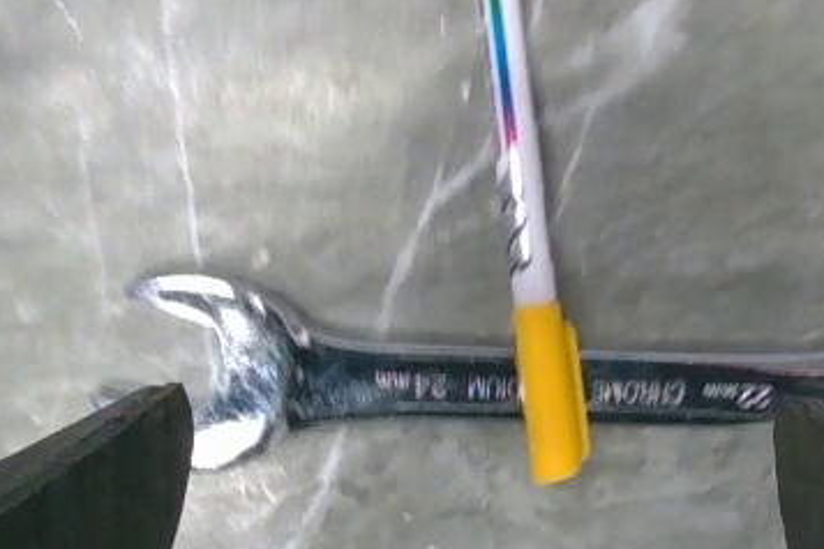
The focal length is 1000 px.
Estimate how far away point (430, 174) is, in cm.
23.7
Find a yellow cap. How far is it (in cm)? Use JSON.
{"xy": [543, 335], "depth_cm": 23.0}
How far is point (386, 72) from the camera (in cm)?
23.3
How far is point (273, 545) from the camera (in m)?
0.248
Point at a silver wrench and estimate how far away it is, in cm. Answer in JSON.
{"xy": [298, 377], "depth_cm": 23.7}
